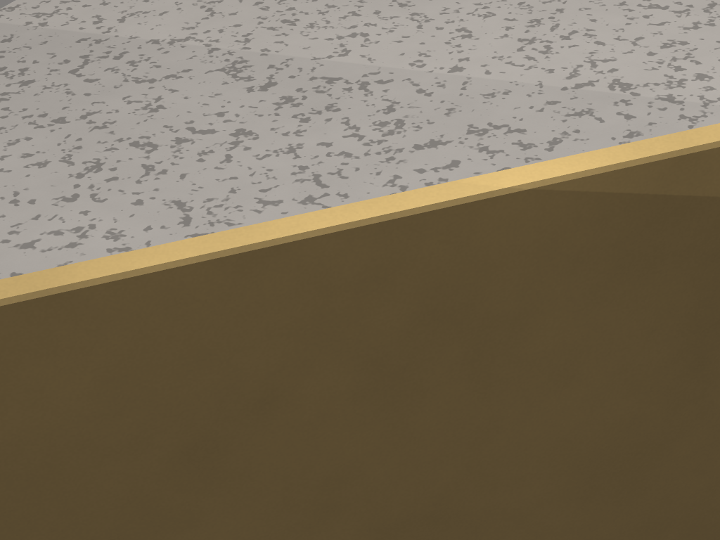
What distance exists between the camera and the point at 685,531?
455mm

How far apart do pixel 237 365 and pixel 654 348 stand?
114mm

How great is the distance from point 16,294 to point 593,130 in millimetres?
565

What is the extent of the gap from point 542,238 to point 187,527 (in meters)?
0.11

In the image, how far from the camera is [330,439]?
1.224 ft

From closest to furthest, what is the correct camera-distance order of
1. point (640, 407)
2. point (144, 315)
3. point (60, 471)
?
1. point (144, 315)
2. point (60, 471)
3. point (640, 407)

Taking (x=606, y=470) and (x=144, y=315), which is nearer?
(x=144, y=315)

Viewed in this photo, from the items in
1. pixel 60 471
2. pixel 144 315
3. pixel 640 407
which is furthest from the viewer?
pixel 640 407

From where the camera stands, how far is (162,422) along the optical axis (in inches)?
13.78

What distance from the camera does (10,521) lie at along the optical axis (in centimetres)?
35.5

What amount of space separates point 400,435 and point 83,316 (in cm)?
9.7

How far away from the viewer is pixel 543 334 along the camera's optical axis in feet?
1.23

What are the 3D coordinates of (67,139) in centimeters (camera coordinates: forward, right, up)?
(87.7, -16.9, 7.5)

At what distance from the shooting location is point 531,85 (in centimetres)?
89.5

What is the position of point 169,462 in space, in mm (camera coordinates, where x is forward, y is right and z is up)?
(360, -45, -46)

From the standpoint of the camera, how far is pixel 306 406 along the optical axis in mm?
363

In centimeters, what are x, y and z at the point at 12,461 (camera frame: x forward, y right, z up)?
(34.2, -7.8, -4.3)

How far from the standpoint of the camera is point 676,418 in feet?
1.36

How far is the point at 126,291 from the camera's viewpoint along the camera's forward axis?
32.0 centimetres

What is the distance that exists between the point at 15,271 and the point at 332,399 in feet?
1.36

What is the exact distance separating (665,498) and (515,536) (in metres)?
0.05

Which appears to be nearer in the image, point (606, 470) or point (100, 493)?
point (100, 493)
